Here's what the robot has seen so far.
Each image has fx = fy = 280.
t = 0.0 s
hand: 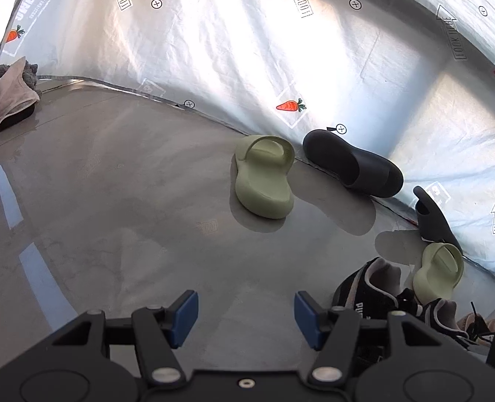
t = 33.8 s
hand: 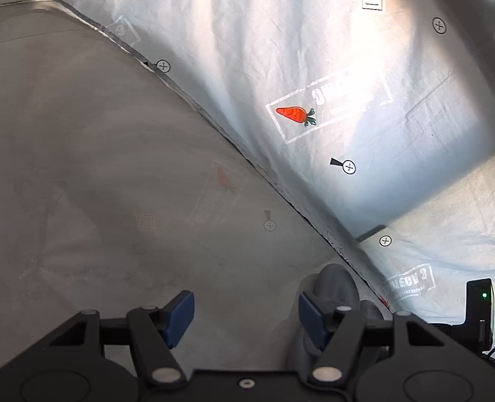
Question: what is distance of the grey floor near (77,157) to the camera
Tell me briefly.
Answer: It's about 24.5 cm away.

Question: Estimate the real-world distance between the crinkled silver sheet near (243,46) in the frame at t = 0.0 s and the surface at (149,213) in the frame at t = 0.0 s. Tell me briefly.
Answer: The distance is about 49.4 cm.

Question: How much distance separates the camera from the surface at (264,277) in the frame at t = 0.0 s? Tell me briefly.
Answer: The surface at (264,277) in the frame at t = 0.0 s sits about 32.4 cm away.

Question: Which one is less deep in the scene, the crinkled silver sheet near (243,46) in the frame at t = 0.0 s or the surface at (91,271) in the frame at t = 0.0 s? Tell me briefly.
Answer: The surface at (91,271) in the frame at t = 0.0 s, it seems.

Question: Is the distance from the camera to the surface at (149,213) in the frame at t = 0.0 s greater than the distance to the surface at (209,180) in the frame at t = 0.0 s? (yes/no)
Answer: No

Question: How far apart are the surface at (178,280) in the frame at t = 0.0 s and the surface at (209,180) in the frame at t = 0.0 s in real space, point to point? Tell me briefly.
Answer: Just about 21.7 cm.

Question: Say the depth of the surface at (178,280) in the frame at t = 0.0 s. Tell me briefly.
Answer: Somewhere near 27.9 cm.

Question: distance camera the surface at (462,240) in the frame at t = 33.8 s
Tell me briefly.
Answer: Depth: 46.5 cm.

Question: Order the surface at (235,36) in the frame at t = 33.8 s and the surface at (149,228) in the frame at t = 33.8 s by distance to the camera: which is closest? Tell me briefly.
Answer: The surface at (149,228) in the frame at t = 33.8 s is closer to the camera.

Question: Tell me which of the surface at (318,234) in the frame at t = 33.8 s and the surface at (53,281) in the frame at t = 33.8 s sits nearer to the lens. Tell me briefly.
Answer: Going with the surface at (53,281) in the frame at t = 33.8 s.

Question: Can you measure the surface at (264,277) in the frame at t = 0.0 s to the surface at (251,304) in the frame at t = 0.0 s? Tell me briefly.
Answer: Looks like 4.6 cm.

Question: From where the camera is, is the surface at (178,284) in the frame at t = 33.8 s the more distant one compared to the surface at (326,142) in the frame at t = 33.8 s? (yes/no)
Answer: No

